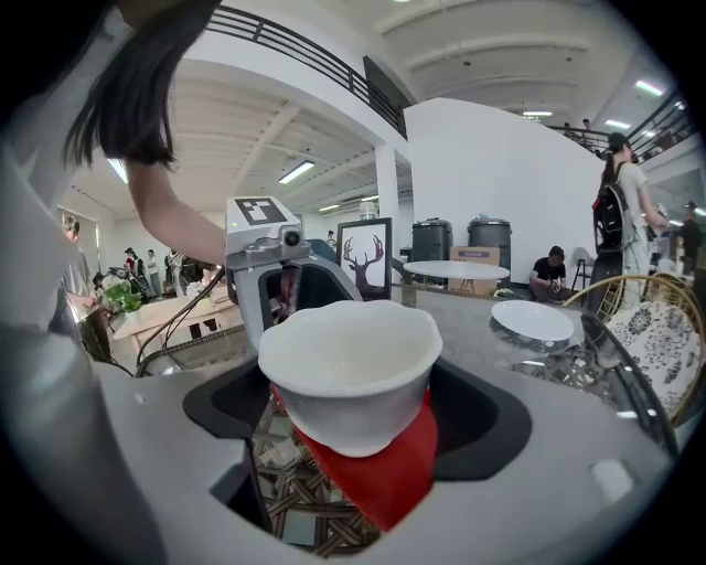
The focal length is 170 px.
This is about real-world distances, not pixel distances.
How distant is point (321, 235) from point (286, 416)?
6.132 meters

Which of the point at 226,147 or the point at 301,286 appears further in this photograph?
the point at 226,147

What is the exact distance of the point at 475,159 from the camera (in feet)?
6.588

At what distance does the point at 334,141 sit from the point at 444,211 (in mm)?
2279

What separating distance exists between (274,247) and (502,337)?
353 millimetres

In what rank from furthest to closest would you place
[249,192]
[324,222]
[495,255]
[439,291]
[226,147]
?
[324,222] > [249,192] > [226,147] > [495,255] > [439,291]

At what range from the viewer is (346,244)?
0.447 m

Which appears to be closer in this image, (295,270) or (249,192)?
(295,270)

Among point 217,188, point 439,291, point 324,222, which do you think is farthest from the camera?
point 324,222

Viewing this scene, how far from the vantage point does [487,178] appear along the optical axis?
1.977m

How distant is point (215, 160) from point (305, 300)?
371.5 centimetres

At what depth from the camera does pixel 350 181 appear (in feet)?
14.133

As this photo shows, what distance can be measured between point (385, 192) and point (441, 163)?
1.276 m

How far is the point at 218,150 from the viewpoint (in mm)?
1872

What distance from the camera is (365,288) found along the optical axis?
1.366 ft

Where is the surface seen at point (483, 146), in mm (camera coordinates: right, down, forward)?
(2148, -2162, 1849)

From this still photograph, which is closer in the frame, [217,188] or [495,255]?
[495,255]

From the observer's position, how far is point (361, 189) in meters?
4.867

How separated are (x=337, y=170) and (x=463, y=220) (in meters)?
2.942

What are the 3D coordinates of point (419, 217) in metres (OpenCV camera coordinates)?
(1.285, -1.151, 2.930)

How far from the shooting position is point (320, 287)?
0.193 metres

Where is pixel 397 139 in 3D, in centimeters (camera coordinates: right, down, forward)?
(83.4, -253.8, 246.4)

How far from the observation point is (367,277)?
1.365 ft
